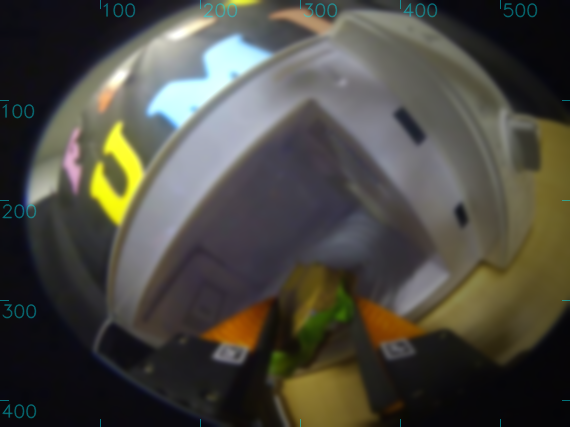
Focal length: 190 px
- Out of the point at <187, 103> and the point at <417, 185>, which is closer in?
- the point at <417, 185>
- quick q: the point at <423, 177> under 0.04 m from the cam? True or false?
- false
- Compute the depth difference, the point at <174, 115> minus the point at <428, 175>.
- roughly 0.294 m
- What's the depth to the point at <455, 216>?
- roughly 0.083 m
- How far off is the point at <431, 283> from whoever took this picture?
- roughly 0.108 m
